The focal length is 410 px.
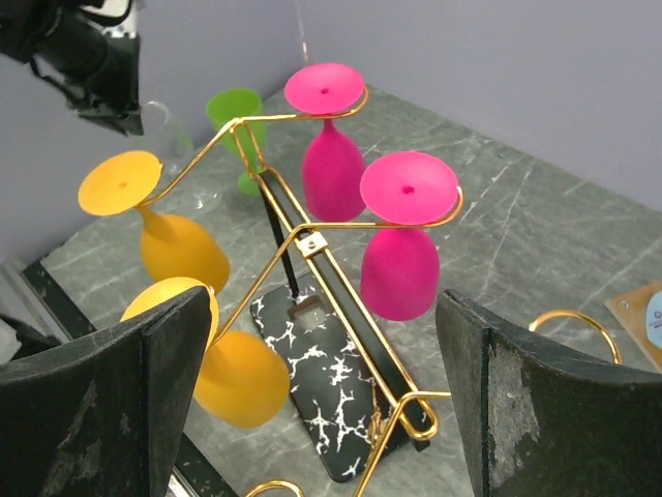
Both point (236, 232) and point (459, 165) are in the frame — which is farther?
point (459, 165)

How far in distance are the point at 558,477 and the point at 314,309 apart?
0.51 metres

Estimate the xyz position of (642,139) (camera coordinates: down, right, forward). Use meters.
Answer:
(-0.156, 0.448, 0.592)

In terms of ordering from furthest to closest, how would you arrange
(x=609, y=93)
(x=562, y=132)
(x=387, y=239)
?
(x=562, y=132) > (x=609, y=93) > (x=387, y=239)

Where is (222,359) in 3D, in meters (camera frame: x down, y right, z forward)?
(0.095, -0.097, 0.338)

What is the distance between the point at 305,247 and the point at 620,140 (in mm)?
573

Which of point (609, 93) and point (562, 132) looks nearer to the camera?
point (609, 93)

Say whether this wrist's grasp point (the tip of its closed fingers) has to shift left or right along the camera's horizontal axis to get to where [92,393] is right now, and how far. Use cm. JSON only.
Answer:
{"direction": "left", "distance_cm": 4.5}

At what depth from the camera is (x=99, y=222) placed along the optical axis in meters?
0.72

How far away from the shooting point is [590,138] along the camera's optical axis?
644 millimetres

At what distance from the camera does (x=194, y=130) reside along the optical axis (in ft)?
2.72

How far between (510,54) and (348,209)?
39.8cm

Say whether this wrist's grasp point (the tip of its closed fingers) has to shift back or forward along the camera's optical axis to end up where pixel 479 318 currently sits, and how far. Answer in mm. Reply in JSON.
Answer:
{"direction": "back", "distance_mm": 42}

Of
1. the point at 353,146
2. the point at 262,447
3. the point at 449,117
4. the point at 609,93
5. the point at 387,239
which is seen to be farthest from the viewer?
the point at 449,117

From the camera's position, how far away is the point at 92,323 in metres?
0.60

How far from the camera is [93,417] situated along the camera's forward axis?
8.0cm

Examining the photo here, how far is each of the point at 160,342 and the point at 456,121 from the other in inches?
31.34

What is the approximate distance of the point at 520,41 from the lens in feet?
2.02

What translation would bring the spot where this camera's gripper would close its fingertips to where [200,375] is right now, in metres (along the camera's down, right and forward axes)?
(0.089, -0.110, 0.180)

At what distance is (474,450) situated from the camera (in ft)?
0.35

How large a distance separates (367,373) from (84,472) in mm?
458

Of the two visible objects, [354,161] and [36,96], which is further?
[36,96]

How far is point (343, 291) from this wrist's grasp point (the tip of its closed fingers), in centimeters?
14.0

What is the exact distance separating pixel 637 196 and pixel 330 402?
23.14 inches

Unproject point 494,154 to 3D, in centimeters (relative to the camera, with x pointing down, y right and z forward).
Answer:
(-16.6, 28.6, 74.3)

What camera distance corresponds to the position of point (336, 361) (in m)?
0.52

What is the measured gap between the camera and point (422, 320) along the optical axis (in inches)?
22.37
